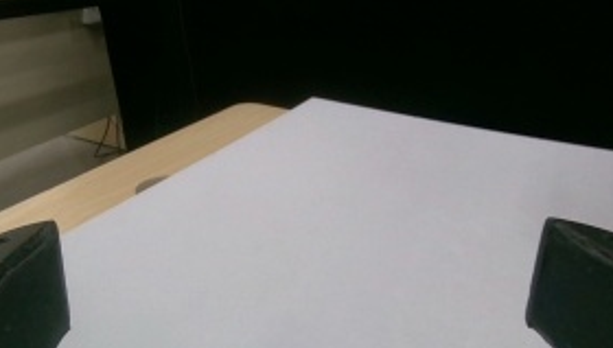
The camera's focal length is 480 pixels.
Operator: The surface at (469,27) — depth (inches)? Just the number.
Robot: 37.5
Operator: Distance of the surface at (136,230) from the lens (inches)? Just the number.
Robot: 12.2
Operator: The surface at (423,123) — depth (inches)? Just the number.
Robot: 20.9
Operator: Can you see whether the surface at (530,204) or the surface at (276,318) is farther from the camera?
Robot: surface at (530,204)
Operator: Which is the closer of the two, the surface at (71,134) or the surface at (502,158)?
Robot: surface at (502,158)
Operator: Estimate, in the real 3D scene, the distance from the surface at (469,27) to the surface at (276,318). (Unit: inches) Just the number.
Robot: 33.4
